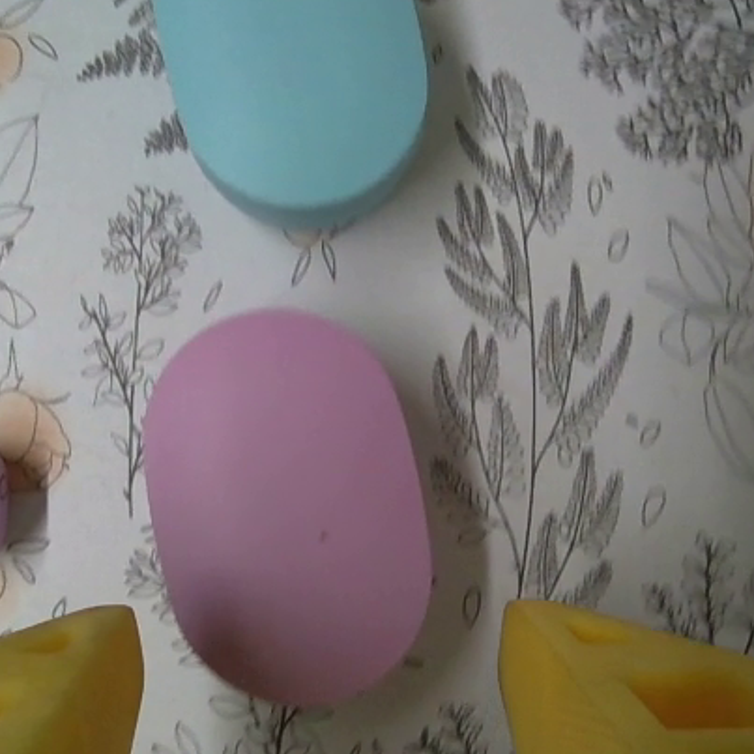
(1) Does the teal case at [289, 53] fall outside a 4.7 cm radius around the gripper's fingertips? Yes or no?
Solution: Yes
(2) Considering only the image's vertical axis, to reach the pink case at [285, 502], which way does the teal case at [289, 53] need to move?
Solution: Down
